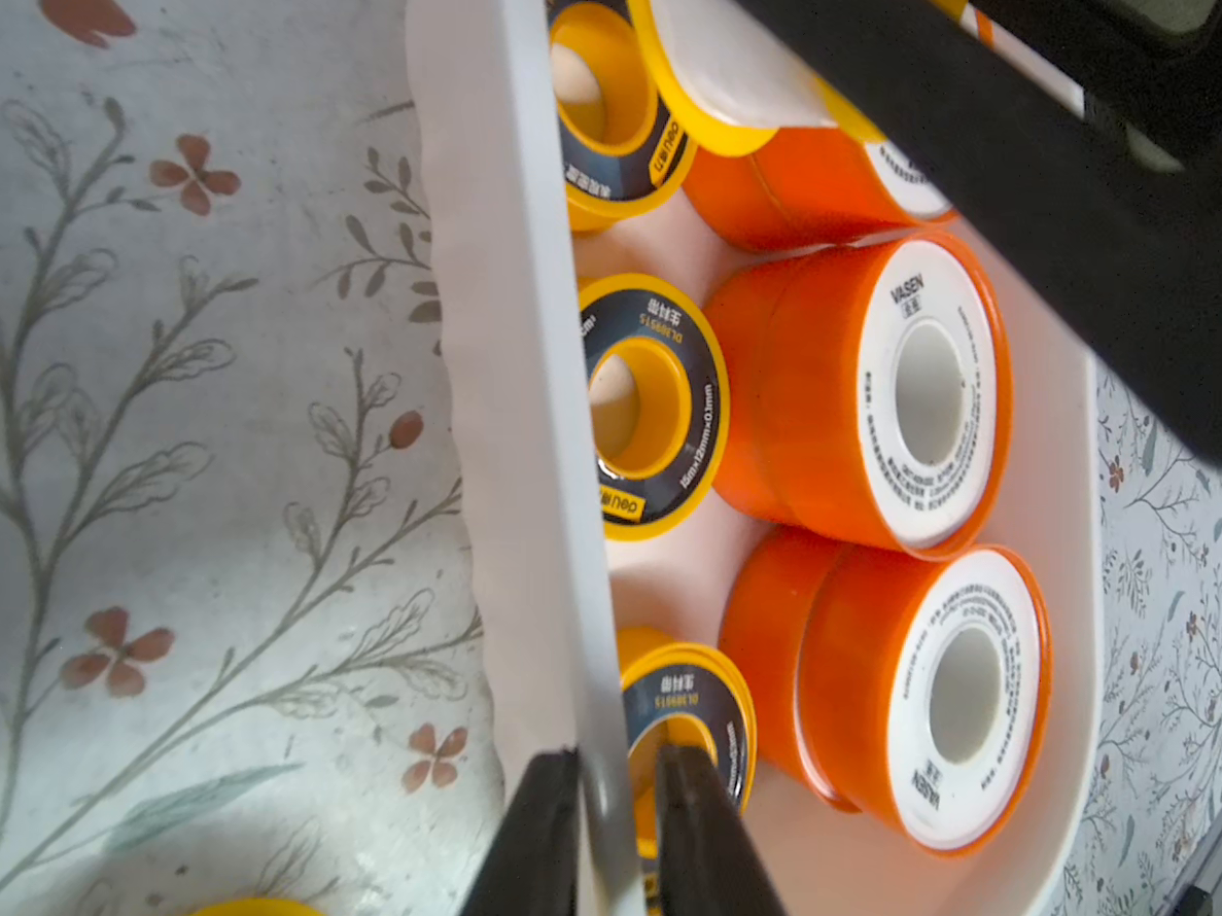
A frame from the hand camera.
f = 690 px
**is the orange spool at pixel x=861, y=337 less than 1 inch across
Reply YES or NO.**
NO

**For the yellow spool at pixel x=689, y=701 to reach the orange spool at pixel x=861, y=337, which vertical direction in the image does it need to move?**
up

